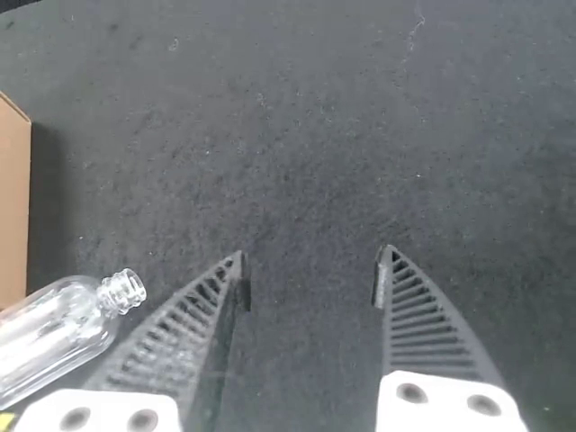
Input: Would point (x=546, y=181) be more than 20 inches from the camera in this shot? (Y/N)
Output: N
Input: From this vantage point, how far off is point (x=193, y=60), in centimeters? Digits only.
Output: 30.6
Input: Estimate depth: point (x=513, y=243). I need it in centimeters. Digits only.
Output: 20.4
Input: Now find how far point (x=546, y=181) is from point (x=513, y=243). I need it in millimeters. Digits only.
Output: 41
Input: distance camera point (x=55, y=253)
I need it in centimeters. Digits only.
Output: 25.1
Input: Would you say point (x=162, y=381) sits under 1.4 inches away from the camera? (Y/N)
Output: N
